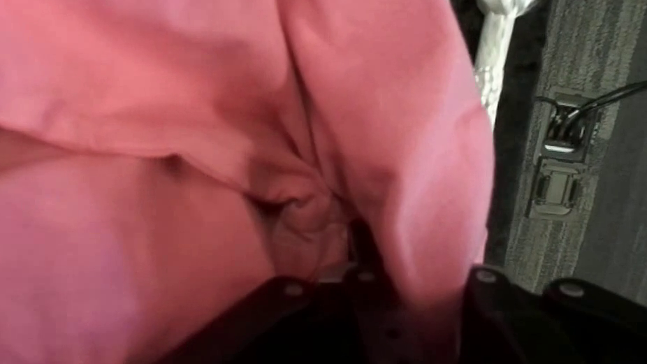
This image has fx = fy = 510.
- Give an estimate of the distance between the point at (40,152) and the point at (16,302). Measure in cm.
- Approximately 4.2 cm.
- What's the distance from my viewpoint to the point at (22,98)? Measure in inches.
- 5.6 in from the camera.
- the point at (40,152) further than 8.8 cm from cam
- yes
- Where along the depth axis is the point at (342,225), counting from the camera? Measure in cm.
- It's about 15.7 cm away.
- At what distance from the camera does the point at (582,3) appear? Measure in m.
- Approximately 1.271 m.
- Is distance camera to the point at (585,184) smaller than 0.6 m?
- no
